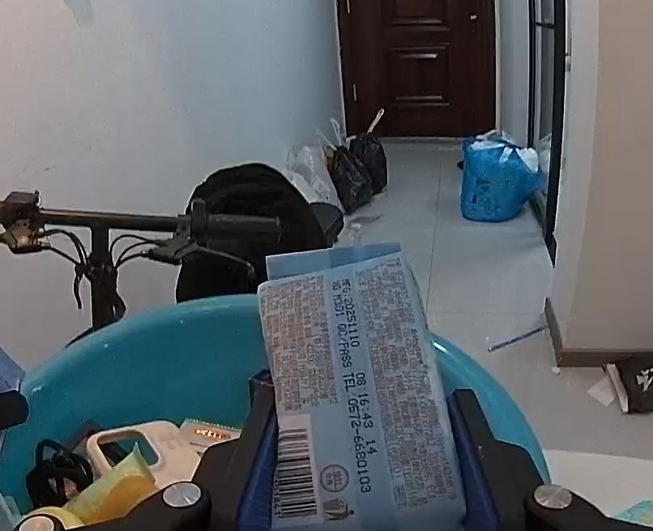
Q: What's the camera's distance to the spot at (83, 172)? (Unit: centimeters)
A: 111.3 centimeters
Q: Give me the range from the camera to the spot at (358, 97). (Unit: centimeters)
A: 371.9 centimeters
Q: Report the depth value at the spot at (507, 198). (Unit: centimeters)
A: 231.1 centimeters
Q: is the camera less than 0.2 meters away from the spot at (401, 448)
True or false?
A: true
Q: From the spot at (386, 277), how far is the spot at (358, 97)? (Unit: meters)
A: 3.839 meters
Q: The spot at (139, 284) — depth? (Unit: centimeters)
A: 136.2 centimeters
